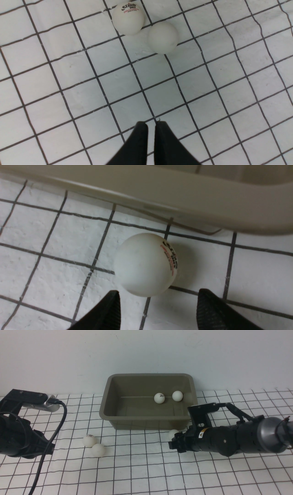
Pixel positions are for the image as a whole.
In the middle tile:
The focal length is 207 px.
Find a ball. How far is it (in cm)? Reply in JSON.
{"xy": [145, 265], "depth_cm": 11.4}
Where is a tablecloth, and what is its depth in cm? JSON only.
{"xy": [68, 233], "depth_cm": 17.0}
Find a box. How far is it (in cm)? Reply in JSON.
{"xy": [183, 210], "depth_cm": 6.2}
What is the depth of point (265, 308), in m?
0.130
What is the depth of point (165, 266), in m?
0.116
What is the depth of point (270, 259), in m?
0.140
